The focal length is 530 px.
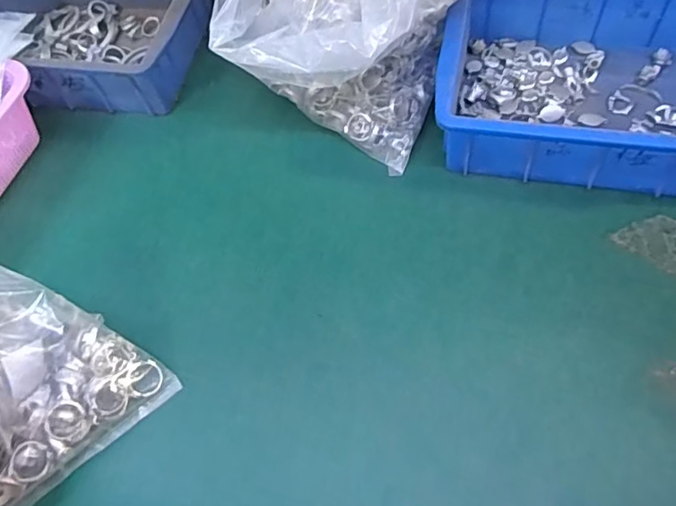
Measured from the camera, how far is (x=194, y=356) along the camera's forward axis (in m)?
0.399

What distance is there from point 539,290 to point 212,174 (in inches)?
11.39

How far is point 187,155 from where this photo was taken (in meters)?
0.491

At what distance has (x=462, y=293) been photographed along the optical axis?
1.318 ft

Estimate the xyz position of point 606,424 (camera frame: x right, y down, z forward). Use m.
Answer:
(0.165, 0.104, 0.353)

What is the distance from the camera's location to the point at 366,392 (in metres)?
0.377

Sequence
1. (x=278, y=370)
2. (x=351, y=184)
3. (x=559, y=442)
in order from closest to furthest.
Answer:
(x=559, y=442)
(x=278, y=370)
(x=351, y=184)

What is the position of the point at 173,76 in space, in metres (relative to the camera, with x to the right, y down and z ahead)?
(-0.166, -0.178, 0.511)

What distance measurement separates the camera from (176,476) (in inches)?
14.35

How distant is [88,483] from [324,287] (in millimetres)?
208

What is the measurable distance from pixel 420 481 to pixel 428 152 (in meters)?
0.256

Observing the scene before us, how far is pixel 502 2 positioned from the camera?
0.465 m

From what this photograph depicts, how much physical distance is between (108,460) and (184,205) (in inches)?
8.16

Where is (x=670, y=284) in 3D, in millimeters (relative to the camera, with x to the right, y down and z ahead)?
(228, 20, 385)

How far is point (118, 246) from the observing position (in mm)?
458

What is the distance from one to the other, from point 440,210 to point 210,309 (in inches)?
7.87

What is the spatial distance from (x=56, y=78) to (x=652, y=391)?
0.558 meters

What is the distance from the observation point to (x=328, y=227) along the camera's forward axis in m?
0.441

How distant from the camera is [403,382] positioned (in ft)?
1.240

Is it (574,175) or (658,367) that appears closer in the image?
(658,367)

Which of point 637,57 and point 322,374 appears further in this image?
point 637,57

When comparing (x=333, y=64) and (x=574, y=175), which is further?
(x=574, y=175)

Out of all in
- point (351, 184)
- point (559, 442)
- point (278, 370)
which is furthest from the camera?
point (351, 184)
